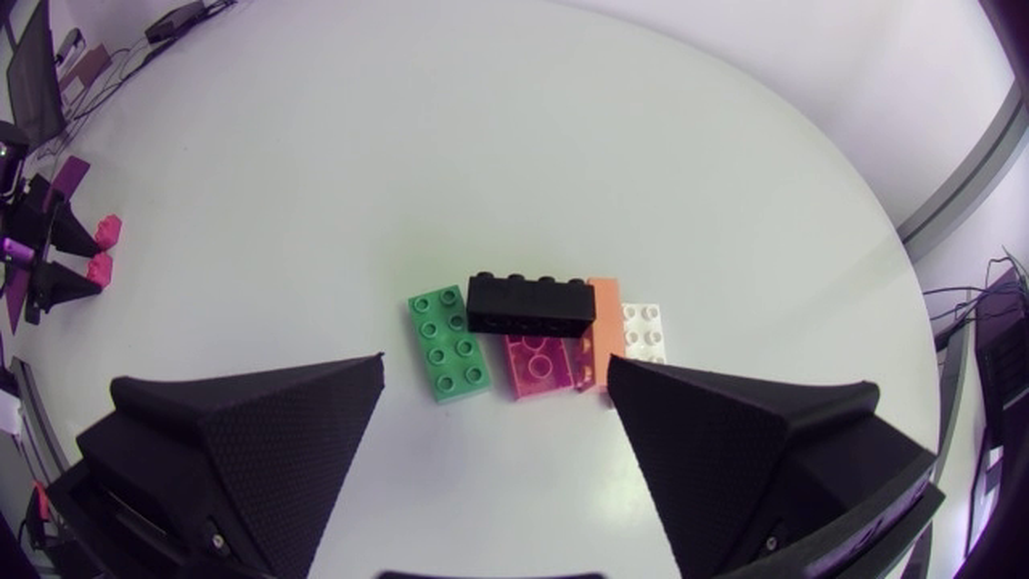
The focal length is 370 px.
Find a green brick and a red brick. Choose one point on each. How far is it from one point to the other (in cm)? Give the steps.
Green brick: at (447, 341), depth ≈ 20.0 cm
Red brick: at (542, 365), depth ≈ 19.7 cm
Gap across the image ≈ 5.4 cm
Depth gap = 20.0 - 19.7 = 0.3 cm
Total distance = √(gap across the image² + depth gap²) = √(5.4² + 0.3²) = 5.4 cm
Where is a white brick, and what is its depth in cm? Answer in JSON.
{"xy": [647, 328], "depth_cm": 21.1}
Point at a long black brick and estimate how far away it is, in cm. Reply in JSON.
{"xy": [531, 301], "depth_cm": 17.4}
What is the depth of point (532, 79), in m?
0.352
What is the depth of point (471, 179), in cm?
27.9
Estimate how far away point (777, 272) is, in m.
0.259
